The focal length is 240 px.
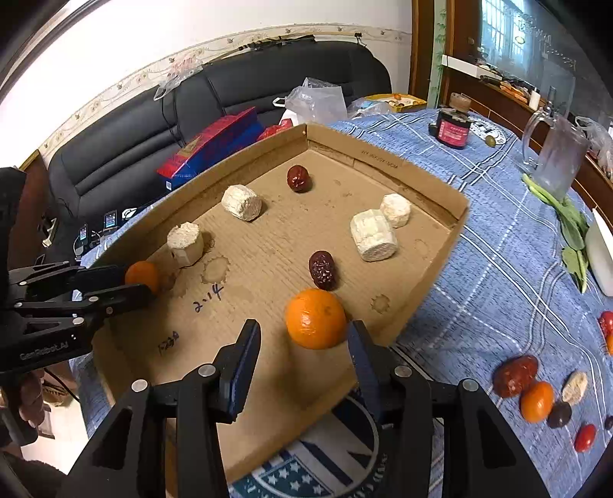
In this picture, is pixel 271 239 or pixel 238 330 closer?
pixel 238 330

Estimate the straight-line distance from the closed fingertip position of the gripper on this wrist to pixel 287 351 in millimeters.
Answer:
26

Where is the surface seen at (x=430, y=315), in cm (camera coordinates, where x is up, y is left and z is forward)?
(-3.7, -9.3, 15.1)

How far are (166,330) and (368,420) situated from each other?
0.512ft

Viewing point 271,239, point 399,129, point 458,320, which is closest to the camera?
point 458,320

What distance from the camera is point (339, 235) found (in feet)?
0.626

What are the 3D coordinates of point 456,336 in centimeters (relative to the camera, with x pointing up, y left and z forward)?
(-5.2, -11.1, 13.8)

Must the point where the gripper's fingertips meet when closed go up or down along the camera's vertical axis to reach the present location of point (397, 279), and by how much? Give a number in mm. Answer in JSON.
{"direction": "up", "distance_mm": 25}

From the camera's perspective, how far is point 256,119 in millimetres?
619

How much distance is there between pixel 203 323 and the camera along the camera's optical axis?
15.6 cm

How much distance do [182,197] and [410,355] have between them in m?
0.232

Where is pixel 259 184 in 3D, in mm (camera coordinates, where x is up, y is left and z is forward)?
(85, 47, 237)

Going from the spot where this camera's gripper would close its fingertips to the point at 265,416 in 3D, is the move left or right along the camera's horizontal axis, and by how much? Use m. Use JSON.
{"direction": "left", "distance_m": 0.024}

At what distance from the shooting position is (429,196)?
18.8cm

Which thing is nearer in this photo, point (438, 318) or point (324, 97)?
point (438, 318)

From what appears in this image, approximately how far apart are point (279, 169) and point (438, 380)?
0.830ft

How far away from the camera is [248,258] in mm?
183

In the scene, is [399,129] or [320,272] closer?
[320,272]

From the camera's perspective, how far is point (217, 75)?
0.690m

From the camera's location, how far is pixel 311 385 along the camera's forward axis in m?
0.132

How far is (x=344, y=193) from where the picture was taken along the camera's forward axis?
0.720ft

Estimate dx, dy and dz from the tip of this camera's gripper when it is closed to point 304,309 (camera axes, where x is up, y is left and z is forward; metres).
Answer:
(0.012, 0.000, 0.000)

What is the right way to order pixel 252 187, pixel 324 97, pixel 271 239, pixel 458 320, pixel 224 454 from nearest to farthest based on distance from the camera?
pixel 224 454, pixel 458 320, pixel 271 239, pixel 252 187, pixel 324 97

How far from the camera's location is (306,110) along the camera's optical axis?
0.592m

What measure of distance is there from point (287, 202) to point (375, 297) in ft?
0.390

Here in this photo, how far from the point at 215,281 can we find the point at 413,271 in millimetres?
155

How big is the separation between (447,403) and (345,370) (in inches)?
3.19
